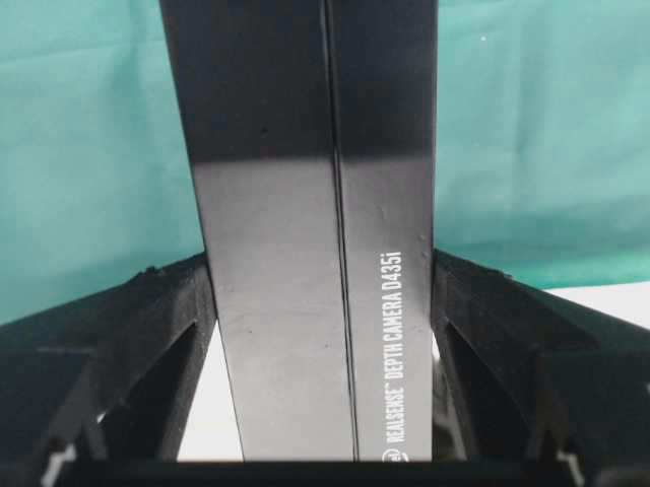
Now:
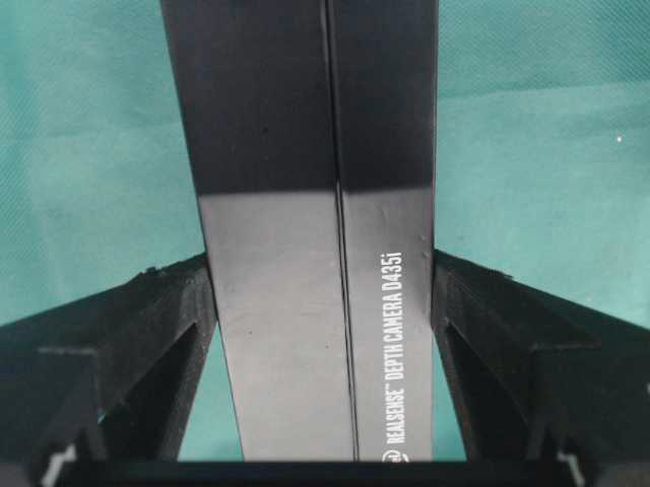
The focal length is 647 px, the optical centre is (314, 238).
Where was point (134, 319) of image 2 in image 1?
on the gripper
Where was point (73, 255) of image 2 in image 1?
[155, 134]
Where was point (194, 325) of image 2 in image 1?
on the gripper
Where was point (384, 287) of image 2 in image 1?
moved
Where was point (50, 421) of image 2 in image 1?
on the gripper
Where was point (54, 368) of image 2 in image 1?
on the gripper
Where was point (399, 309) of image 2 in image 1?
moved
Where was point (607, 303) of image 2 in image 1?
[477, 163]
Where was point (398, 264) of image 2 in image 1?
moved
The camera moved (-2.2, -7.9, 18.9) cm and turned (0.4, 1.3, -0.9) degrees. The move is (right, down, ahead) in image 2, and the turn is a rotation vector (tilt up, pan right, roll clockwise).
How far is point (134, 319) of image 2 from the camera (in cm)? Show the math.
Same point in image 1: it moves with the camera, so can't triangulate
Depth ≈ 11.2 cm
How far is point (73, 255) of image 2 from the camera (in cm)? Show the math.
Same point in image 1: (155, 134)
Lens distortion: small
With the camera's turn undone = (155, 134) rotated by (-0.4, -1.3, 0.9) degrees = (141, 135)
Shift in y = 135 - 255 = -120 px
Pixels from centre = 135 - 238 = -103 px
Depth = (focal length * move down - pixels from centre * move ahead) / shift = (647 * (-7.9) - (-103) * 18.9) / (-120) = (-5111.3 - (-1946.7)) / (-120) = -3164.6 / (-120) = 26.4 cm
